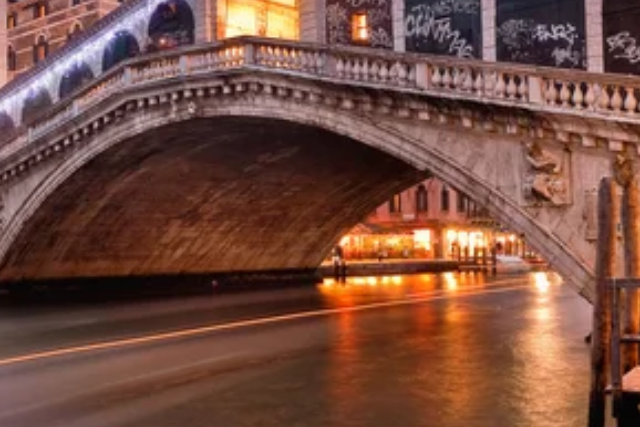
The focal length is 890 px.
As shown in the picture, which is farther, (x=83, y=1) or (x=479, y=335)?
(x=83, y=1)

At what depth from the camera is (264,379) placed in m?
14.0

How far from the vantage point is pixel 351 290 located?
33553 mm

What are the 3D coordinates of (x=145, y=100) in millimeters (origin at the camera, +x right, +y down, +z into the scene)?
(-4567, -2958, 23234)

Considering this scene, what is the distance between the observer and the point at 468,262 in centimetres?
4927

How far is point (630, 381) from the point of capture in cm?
862

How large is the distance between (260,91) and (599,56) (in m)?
7.83

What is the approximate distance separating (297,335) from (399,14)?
26.9ft

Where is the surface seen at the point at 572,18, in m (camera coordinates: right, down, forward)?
(5.28, -4.08, 18.47)

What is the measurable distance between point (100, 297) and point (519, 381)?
20799 mm

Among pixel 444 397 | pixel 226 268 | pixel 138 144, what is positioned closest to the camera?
pixel 444 397

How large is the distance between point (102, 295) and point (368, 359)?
18293 millimetres

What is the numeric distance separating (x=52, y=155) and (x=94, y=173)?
1.29 m

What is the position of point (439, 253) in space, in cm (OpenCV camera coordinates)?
(688, 227, 5118)

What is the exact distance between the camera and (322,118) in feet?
66.5

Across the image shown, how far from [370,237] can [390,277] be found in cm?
1049

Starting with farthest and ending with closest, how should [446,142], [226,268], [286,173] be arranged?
1. [226,268]
2. [286,173]
3. [446,142]

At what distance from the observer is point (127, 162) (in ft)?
85.2

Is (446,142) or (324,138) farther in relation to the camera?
(324,138)

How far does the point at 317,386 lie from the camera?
13413mm

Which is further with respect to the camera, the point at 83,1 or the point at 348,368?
the point at 83,1

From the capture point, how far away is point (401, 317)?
23.1m

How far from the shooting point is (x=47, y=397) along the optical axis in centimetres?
1259
